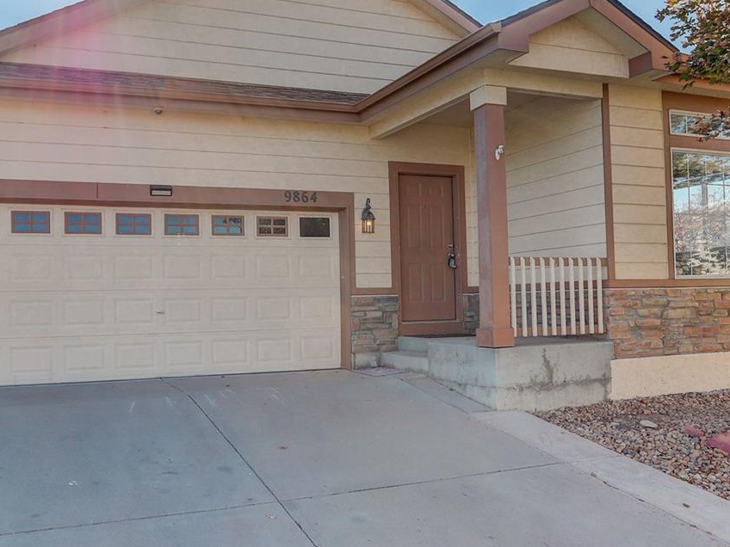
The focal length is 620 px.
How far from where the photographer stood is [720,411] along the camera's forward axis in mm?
6907

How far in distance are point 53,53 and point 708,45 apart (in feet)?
24.4

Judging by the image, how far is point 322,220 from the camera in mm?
8151

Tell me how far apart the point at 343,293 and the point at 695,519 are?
486cm

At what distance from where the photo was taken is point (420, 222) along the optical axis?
8.64 meters

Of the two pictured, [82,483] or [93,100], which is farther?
[93,100]

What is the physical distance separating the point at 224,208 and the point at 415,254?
2.68 metres

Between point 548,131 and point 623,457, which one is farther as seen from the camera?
point 548,131

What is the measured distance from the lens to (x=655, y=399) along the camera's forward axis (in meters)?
7.33

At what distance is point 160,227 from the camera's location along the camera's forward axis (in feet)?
23.9

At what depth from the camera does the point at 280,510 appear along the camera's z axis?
12.2 feet

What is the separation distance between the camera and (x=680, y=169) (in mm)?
7964

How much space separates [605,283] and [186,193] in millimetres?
5015

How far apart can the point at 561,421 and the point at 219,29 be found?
21.8 ft

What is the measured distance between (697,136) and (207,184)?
19.4 feet

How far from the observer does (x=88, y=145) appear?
6883mm

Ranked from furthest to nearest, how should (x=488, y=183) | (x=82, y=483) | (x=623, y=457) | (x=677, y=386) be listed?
(x=677, y=386) → (x=488, y=183) → (x=623, y=457) → (x=82, y=483)

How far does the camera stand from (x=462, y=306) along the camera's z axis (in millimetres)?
8843

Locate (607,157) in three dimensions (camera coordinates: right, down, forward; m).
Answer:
(2.71, -1.31, 7.41)

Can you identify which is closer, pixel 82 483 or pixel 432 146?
pixel 82 483

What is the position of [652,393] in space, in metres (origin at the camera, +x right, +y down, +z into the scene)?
(3.25, 1.39, 7.45)

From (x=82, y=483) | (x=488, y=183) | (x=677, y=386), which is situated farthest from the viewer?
(x=677, y=386)

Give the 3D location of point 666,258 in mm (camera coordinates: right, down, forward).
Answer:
(3520, -170, 7743)
